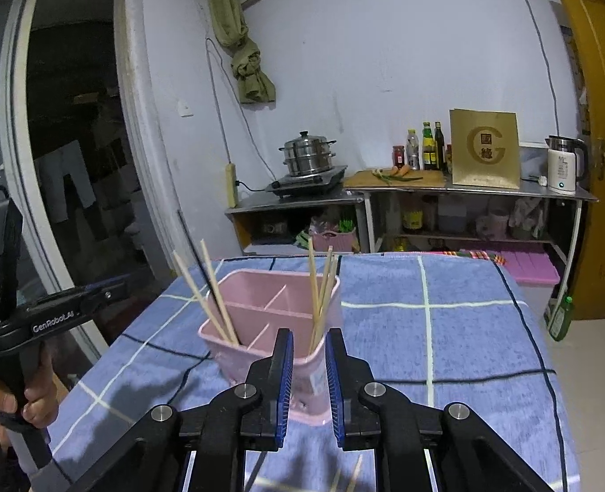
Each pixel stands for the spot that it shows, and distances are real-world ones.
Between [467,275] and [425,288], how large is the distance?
9.3 cm

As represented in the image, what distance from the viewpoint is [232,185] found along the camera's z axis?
1.407 meters

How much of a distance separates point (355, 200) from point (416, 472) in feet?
3.713

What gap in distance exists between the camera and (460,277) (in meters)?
0.443

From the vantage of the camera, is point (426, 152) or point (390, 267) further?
point (426, 152)

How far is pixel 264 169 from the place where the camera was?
1719 millimetres

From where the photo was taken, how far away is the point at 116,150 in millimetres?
2373

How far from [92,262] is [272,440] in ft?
11.967

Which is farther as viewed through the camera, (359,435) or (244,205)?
(244,205)

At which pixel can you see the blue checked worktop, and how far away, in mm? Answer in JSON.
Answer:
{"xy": [465, 339], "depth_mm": 313}

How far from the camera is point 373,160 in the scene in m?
1.488

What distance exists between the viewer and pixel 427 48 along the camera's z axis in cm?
107.3

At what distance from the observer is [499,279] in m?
0.406

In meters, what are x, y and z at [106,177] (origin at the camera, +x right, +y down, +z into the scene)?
(-2.313, -0.862, 2.559)

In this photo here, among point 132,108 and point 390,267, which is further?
point 132,108

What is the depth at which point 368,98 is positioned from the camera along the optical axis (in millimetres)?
1345

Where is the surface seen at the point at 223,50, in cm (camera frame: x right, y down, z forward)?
(-47.4, -119.6, 130.1)

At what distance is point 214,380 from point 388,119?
1.474 m
